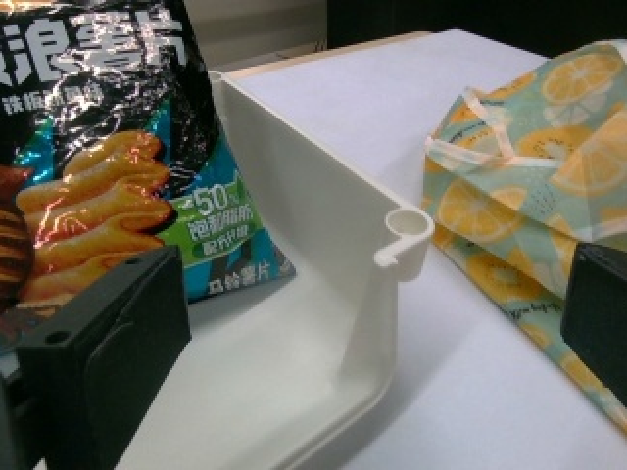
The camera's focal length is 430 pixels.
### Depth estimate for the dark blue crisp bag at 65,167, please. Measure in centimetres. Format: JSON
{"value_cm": 18}

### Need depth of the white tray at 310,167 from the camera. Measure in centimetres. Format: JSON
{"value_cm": 22}

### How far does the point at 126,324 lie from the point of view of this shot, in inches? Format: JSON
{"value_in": 3}

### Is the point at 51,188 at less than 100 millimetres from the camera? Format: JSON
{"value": false}

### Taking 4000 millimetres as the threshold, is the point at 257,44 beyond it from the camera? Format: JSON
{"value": false}

